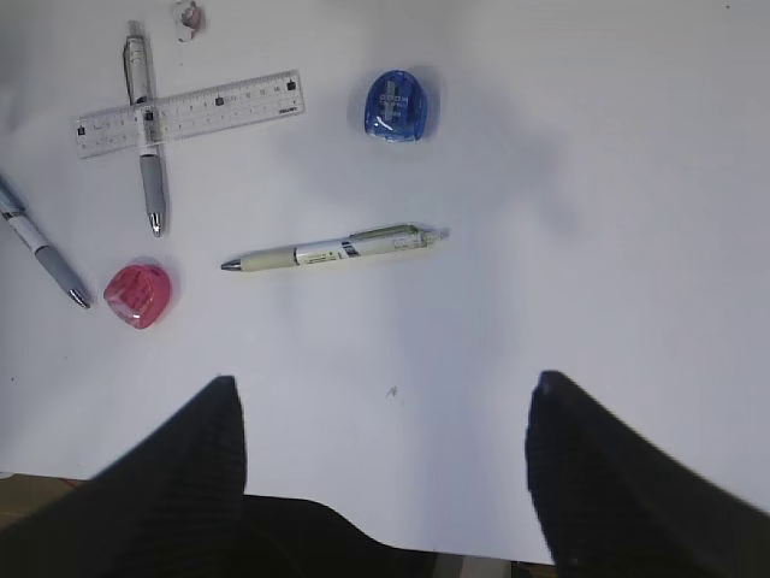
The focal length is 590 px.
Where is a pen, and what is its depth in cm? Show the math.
Pixel: (402, 237)
Edges: (223, 263), (447, 231)
Apparent span = sqrt((447 - 223)**2 + (263 - 231)**2) = 226 px
Physical span ~ 14.9 cm
Distance = focal length * physical span / apparent span = 590 * 14.9 / 226 = 38.9 cm
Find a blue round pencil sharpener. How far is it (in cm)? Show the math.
Pixel: (397, 101)
Edges: (395, 70), (395, 141)
Apparent span = 141 - 70 = 71 px
Physical span ~ 4.2 cm
Distance = focal length * physical span / apparent span = 590 * 4.2 / 71 = 34.9 cm
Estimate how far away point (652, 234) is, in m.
0.337
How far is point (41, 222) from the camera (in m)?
0.433
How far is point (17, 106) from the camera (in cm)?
43.9
